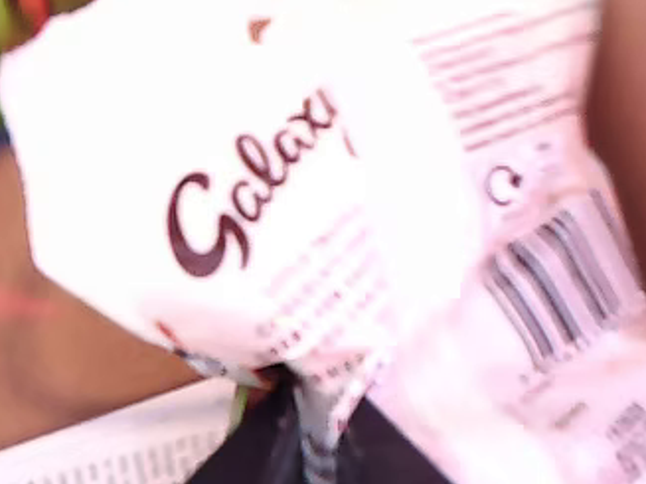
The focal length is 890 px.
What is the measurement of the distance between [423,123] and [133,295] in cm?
4.9

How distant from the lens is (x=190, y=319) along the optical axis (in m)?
0.118

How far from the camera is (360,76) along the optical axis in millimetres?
126

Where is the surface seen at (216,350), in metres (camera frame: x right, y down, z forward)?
(-0.014, 0.015, 0.121)

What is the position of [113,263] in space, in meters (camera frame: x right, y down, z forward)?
(-0.027, 0.003, 0.115)

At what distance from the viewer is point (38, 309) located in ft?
0.594

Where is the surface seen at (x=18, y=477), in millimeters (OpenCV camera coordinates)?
(-62, 48, 182)

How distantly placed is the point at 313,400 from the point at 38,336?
0.083m

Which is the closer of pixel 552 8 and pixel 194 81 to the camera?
pixel 194 81

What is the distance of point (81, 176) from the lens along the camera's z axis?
11.1 centimetres

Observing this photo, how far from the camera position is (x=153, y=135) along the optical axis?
0.370 feet

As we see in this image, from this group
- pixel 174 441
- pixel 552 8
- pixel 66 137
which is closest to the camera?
pixel 66 137

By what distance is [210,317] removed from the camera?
0.388ft

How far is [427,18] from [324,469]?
0.218 feet

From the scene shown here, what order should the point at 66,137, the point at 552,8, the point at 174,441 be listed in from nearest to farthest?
the point at 66,137 < the point at 552,8 < the point at 174,441

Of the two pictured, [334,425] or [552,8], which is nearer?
[334,425]

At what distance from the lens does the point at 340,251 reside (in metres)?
0.124

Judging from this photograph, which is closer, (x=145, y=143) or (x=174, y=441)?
(x=145, y=143)

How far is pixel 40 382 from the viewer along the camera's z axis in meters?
0.183

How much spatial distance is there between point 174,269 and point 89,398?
3.19 inches

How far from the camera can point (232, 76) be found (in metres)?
0.117

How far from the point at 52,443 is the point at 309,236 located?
92 millimetres
